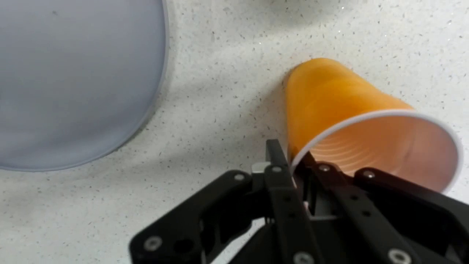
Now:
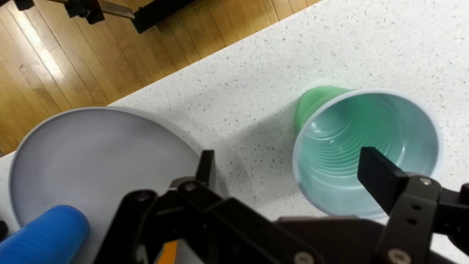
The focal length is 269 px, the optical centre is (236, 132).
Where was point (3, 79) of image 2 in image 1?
out of view
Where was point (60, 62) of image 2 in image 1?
out of view
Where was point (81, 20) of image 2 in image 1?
out of view
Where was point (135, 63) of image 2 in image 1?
out of view
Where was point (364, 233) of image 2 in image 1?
on the gripper
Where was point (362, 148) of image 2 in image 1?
on the gripper
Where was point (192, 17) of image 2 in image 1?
out of view
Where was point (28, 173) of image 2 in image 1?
out of view
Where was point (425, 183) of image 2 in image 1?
on the gripper
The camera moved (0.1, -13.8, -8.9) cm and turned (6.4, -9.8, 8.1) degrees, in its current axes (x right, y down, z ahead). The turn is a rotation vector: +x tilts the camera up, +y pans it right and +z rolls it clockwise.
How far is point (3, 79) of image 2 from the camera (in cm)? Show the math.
Match in image 1: out of view, so can't triangulate
Estimated depth ~ 123.6 cm
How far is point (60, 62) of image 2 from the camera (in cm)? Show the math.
Match in image 1: out of view, so can't triangulate
Estimated depth ~ 119.1 cm
